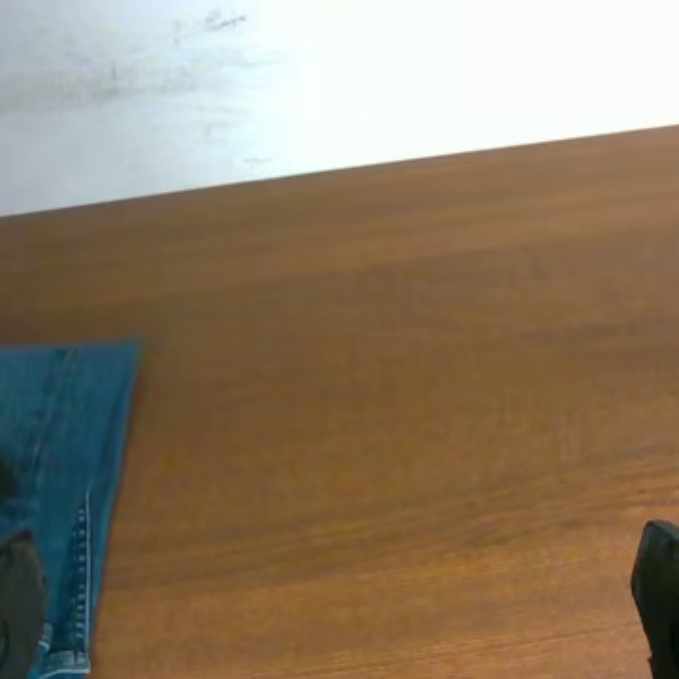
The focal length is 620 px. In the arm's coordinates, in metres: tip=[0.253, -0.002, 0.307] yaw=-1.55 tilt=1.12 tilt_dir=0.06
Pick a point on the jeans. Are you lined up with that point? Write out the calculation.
Jeans: at (70, 453)
Going straight down, the gripper lands: below the picture
Error right in the picture ≈ -0.214 m
Error up in the picture ≈ 0.172 m
Picture right, in the arm's axes = (cos(yaw), sin(yaw)) = (cos(-1.55), sin(-1.55)) = (0.021, -1.000)
Picture up, in the arm's axes = (-sin(yaw), cos(yaw)) = (1.000, 0.021)
Move = error right · picture right + error up · picture up = -0.214 · (0.021, -1.000) + 0.172 · (1.000, 0.021) = (0.168, 0.218) m
Target = tip + move = (0.253, -0.002) + (0.168, 0.218) = (0.421, 0.216) m
Length of the move = √(0.168² + 0.218²) = 0.275 m
Lined up (within 0.02 m)? 0.275 ≥ 0.02, so no
